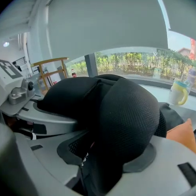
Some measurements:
[request] Please estimate how far the spot at x=55, y=79 lies from the spot at x=120, y=67. Give it in inches.
[reply] 60.1 in
[request] Please estimate how far the spot at x=59, y=76 lies from the spot at x=74, y=49. Give it in inches.
[reply] 38.7 in
[request] Please estimate how far the spot at x=155, y=69 lies from the spot at x=69, y=60. Give it in inches.
[reply] 45.2 in
[request] In terms of distance to the camera, which is greater: the spot at x=55, y=79 or the spot at x=120, y=67?
[reply] the spot at x=55, y=79
